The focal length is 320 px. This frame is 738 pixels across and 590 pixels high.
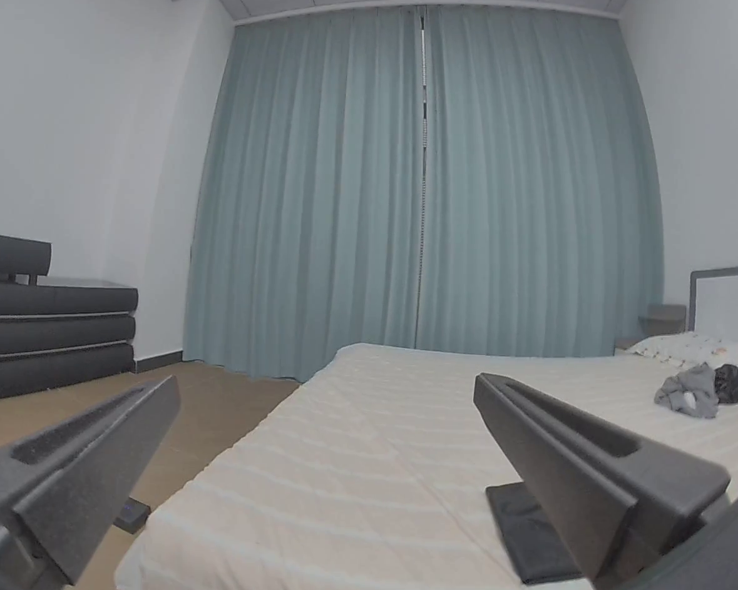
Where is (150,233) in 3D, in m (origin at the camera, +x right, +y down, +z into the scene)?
(-1.374, -0.341, 1.746)

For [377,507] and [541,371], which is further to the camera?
[541,371]

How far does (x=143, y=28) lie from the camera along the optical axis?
1.495m

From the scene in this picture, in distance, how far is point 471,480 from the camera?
21.91 inches

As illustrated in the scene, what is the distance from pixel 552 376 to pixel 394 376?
65.0cm

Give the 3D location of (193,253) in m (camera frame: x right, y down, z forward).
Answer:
(-1.288, -0.267, 2.164)

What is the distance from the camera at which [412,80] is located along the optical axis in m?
1.923

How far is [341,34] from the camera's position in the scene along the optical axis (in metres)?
1.983

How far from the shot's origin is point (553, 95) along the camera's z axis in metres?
1.818

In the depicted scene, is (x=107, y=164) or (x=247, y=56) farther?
(x=247, y=56)

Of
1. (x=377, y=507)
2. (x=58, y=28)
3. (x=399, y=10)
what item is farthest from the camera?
(x=399, y=10)

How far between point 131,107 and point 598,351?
3.526 metres

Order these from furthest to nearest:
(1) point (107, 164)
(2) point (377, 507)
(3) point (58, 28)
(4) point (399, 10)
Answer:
(4) point (399, 10)
(1) point (107, 164)
(3) point (58, 28)
(2) point (377, 507)

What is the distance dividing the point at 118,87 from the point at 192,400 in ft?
6.913

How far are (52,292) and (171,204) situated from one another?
979 millimetres

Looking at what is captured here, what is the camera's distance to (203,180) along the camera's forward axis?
2144 mm

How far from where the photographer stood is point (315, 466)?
0.557 metres

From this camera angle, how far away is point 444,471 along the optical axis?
23.05 inches

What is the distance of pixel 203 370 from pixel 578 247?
2608 mm

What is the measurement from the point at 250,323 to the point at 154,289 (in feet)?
2.244

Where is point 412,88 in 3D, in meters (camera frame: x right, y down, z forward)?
(0.336, -1.378, 1.925)

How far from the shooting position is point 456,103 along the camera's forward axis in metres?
1.896

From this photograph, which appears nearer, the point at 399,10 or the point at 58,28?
the point at 58,28
